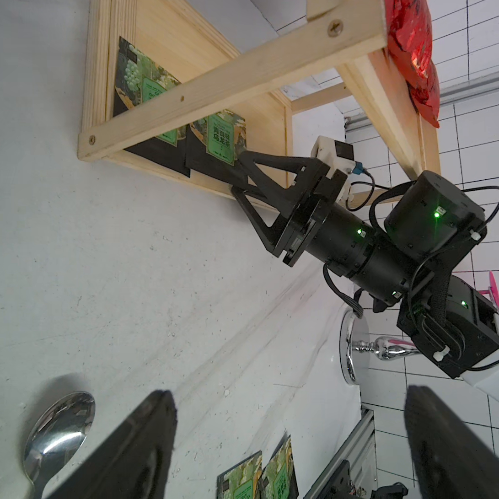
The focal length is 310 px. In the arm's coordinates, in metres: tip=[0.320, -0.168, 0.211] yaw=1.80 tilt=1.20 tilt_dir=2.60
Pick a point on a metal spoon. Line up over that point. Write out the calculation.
Metal spoon: pixel (61, 429)
Where the gripper would land: (3, 360)
Error right in the image ~ 0.031 m
Error up in the image ~ -0.040 m
Image right, in the arm's axes = (cos(yaw), sin(yaw)) = (cos(1.80), sin(1.80)) = (-0.227, 0.974)
Image up, in the arm's axes = (-sin(yaw), cos(yaw)) = (-0.974, -0.227)
Move = error right * image right + error up * image up = 0.031 * (-0.227, 0.974) + (-0.040) * (-0.974, -0.227) = (0.032, 0.039) m
Goal = tip + move = (0.320, -0.168) + (0.032, 0.039) = (0.352, -0.129) m
Distance to move = sqrt(0.032**2 + 0.039**2) = 0.050 m
Already lined up (within 0.02 m)? 0.050 >= 0.02, so no
